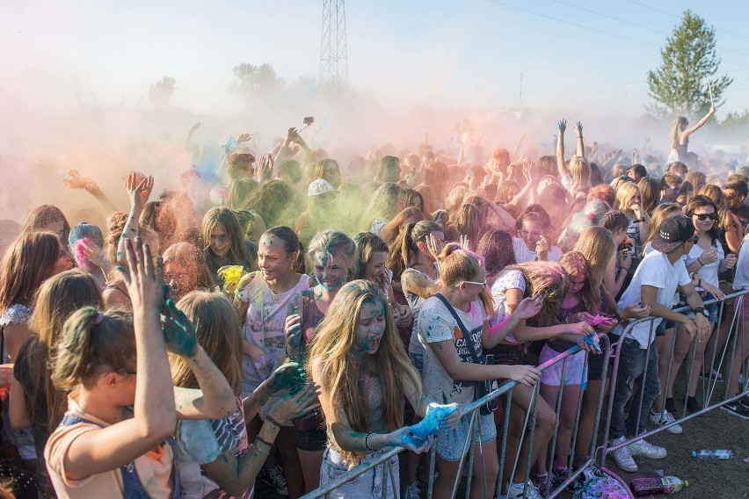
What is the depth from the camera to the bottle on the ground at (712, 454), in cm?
421.9
